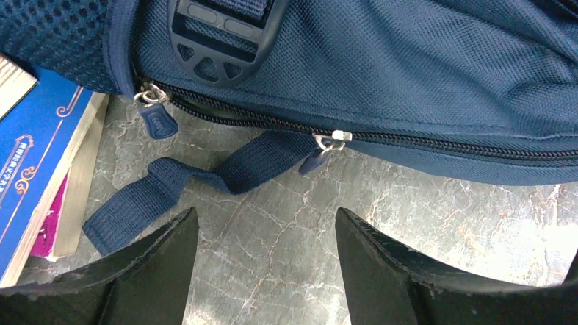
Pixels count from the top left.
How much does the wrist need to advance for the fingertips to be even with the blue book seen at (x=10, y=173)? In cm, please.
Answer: 1.5 cm
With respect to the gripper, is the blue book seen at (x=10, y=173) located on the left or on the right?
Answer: Left
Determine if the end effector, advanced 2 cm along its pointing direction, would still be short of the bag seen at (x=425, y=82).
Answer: Nope
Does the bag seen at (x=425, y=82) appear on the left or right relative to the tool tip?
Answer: Right
